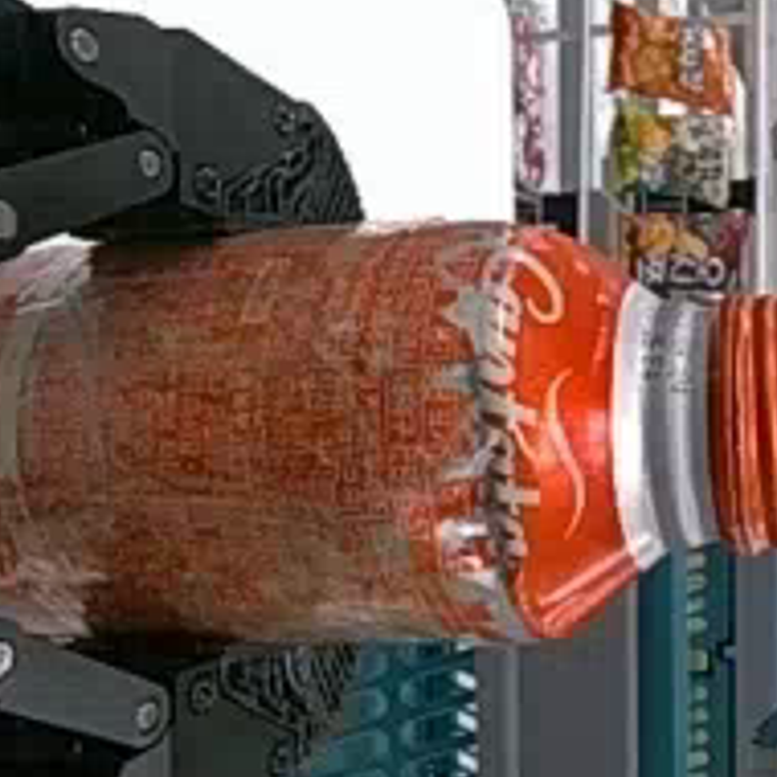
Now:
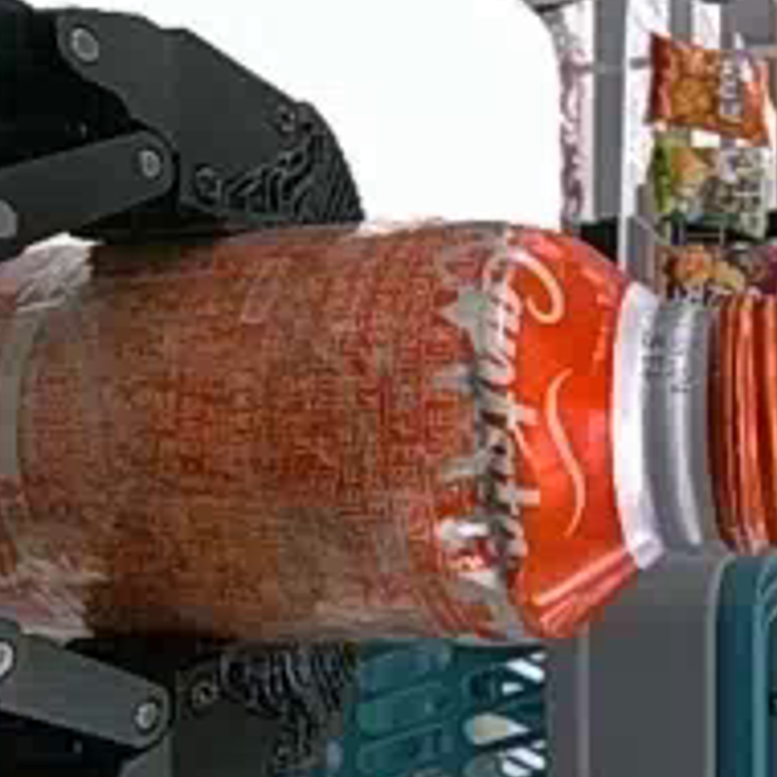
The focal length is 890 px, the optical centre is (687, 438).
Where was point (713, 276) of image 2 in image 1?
[675, 245]
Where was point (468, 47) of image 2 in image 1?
[415, 2]
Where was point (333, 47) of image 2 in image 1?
out of view
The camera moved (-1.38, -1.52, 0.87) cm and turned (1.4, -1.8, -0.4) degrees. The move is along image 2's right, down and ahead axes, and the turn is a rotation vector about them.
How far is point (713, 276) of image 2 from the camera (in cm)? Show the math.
Match in image 1: (675, 245)
Lens distortion: small
With the camera's turn undone = (675, 245) rotated by (-1.4, 1.8, 0.4) degrees = (704, 268)
Shift in x = 704 − 713 = -9 px, too small to triangulate
Depth by eye ≈ 151.5 cm
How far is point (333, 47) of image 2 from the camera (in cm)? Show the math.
Match in image 1: out of view, so can't triangulate
Depth by eye ≈ 45.0 cm
